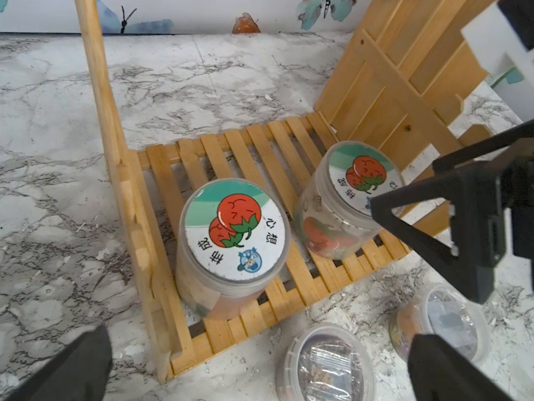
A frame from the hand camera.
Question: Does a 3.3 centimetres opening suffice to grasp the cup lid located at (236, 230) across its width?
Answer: no

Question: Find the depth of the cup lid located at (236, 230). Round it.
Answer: Somewhere near 23 centimetres.

